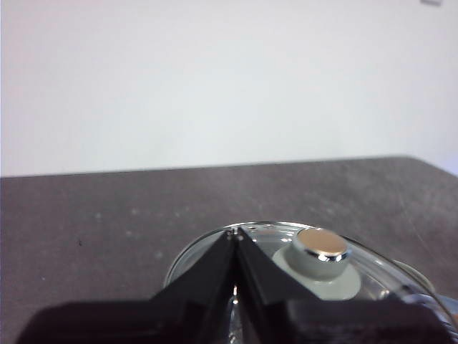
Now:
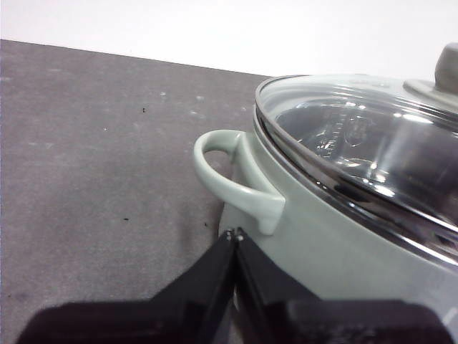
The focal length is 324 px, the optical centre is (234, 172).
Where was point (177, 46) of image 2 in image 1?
[109, 158]
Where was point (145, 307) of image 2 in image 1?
on the gripper
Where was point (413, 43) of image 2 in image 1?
[318, 122]
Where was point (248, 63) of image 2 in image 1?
[179, 160]
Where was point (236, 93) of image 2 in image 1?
[170, 197]
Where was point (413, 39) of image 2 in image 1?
[317, 119]
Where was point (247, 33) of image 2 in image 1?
[173, 136]
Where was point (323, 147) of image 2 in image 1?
hidden
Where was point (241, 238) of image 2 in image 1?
on the gripper
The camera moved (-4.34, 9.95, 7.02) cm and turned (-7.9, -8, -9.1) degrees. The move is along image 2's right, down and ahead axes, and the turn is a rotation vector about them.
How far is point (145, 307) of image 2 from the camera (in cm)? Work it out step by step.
Same point in image 1: it moves with the camera, so can't triangulate
Depth by eye: about 5.6 cm
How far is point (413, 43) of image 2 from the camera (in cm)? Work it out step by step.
Same point in image 1: (318, 122)
Lens distortion: small
With the camera's turn undone = (318, 122) rotated by (7.9, 8, 9.1) degrees = (383, 90)
Parallax in y = 90 - 43 = 47 px
Pixels from centre = 90 - 172 = -82 px
Depth = (focal length * move down - pixels from centre * move ahead) / parallax = (324 * 9.95 - (-82) * 7.02) / 47 = (3223.8 - (-575.64)) / 47 = 3799.44 / 47 = 80.8 cm
